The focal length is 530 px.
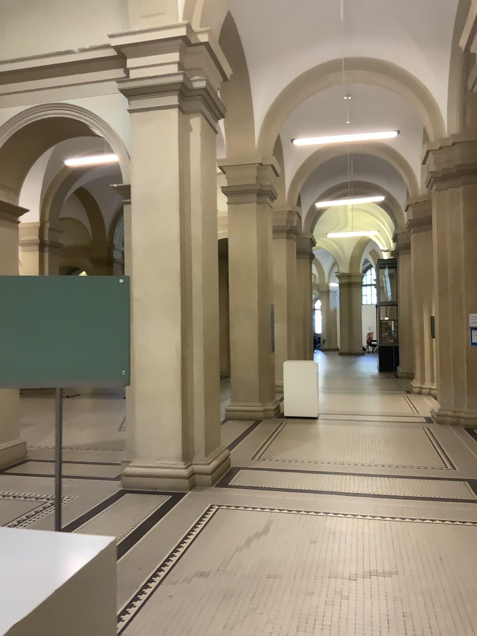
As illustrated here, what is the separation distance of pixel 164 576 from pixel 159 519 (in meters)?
0.96

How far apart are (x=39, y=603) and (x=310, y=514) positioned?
11.9 feet

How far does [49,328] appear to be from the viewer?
1.92 metres

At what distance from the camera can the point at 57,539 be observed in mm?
1522

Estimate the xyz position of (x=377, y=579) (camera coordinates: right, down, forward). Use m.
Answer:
(0.89, 1.70, 3.38)

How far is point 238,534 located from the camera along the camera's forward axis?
13.5 feet

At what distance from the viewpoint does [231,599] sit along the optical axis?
315 centimetres

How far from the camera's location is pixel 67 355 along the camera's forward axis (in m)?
1.92

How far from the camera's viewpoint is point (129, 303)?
200 cm

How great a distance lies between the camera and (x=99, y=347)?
193 centimetres

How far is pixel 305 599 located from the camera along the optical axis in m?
3.14

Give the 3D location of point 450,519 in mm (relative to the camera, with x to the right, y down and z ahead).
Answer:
(1742, 1709, 4367)

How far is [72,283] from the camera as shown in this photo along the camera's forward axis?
1929 mm

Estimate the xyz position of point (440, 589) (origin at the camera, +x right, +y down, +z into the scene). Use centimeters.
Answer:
(124, 170, 326)
